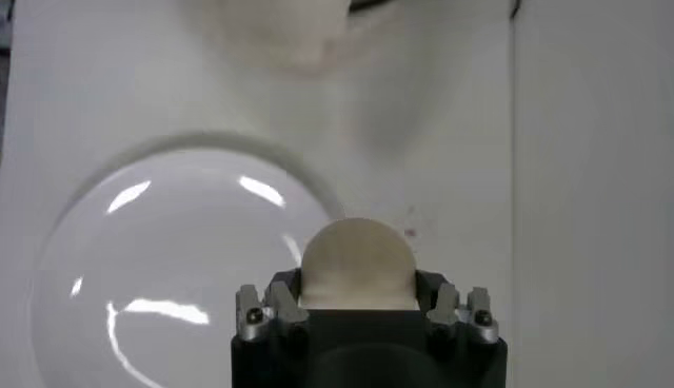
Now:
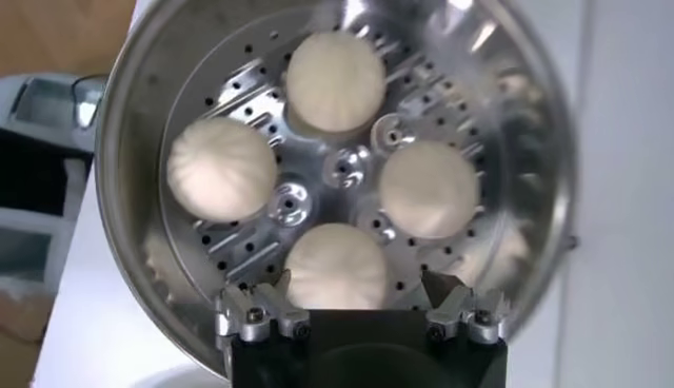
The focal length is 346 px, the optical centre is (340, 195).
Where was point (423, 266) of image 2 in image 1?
out of view
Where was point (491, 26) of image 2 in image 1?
out of view
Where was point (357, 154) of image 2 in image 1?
out of view
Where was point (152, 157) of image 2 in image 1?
out of view
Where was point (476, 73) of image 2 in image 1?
out of view
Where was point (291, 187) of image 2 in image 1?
out of view
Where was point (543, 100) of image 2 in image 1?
out of view
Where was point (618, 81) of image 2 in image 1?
out of view
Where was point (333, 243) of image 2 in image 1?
out of view
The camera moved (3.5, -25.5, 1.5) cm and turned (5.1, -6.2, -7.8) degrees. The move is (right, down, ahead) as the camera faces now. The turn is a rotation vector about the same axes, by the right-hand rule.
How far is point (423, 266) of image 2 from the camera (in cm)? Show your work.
In image 1: out of view, so can't triangulate
Estimated depth ~ 28.2 cm
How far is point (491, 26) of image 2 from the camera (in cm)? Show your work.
In image 1: out of view, so can't triangulate
Estimated depth ~ 24.4 cm
